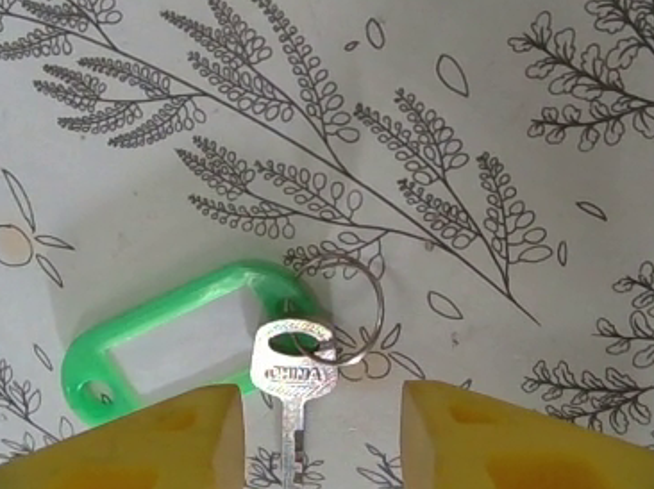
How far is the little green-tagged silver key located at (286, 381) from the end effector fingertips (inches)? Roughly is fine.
1
